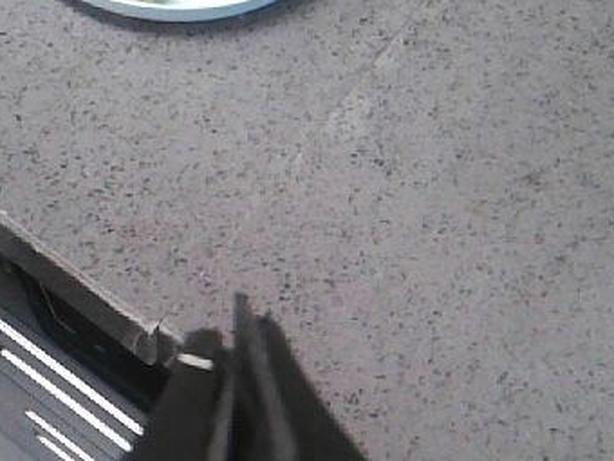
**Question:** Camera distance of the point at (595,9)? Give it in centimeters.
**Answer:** 42.9 cm

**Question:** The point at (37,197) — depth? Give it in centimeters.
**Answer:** 34.2 cm

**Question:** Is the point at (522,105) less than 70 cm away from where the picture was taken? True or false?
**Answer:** true

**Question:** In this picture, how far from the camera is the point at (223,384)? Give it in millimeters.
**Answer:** 98 mm

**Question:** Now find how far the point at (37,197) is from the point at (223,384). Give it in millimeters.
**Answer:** 264 mm

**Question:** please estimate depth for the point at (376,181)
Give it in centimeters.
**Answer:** 36.9 cm

